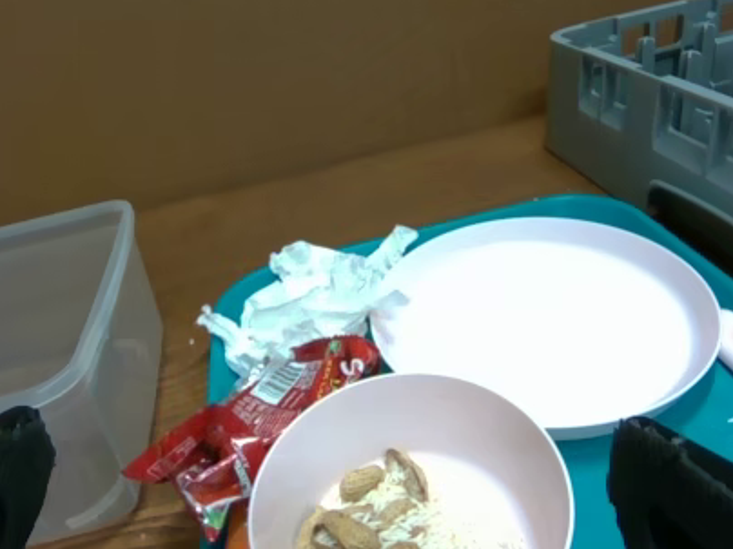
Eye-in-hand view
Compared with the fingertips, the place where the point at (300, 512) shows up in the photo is lower.
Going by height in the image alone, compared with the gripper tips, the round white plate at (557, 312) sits higher.
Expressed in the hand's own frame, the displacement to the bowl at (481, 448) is 6.6cm right, 12.5cm down and 11.8cm forward.
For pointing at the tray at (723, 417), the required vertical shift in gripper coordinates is down.
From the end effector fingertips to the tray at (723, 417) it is 25.6cm.
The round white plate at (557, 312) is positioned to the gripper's right.
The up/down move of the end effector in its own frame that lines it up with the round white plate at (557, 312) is 12.5cm down.
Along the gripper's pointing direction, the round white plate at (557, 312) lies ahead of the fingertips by 22.2cm.
